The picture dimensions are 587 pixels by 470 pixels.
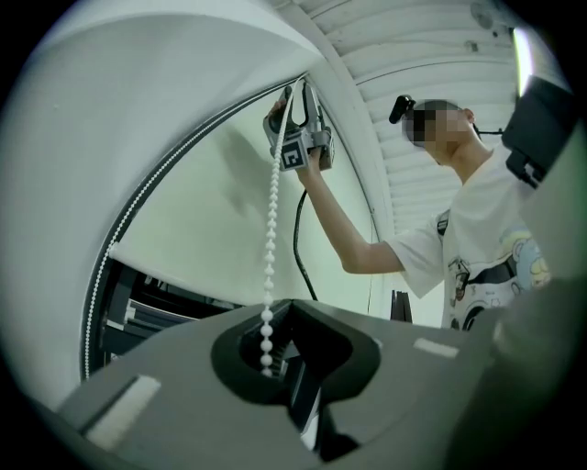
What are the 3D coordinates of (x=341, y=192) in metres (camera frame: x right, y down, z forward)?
(0.297, -0.253, 0.792)

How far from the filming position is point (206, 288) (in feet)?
0.634

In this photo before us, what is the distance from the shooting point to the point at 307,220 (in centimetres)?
45.6

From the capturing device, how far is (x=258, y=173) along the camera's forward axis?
0.301m

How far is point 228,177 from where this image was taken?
24.3 centimetres

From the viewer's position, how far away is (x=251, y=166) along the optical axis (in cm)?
28.8

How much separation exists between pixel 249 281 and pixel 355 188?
1.179m

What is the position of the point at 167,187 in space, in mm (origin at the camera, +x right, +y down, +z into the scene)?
(-184, -68, 157)

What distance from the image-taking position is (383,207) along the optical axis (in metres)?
1.643

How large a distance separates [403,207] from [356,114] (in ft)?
5.378

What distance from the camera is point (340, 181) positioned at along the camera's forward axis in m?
0.808

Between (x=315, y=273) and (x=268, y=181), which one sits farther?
(x=315, y=273)

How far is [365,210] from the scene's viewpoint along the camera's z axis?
4.493 feet

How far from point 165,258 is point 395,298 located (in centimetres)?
311.9

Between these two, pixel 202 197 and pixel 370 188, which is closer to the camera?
pixel 202 197

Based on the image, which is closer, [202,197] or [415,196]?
[202,197]

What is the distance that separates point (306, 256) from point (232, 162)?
32.4 centimetres

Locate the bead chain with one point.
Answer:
[271, 220]
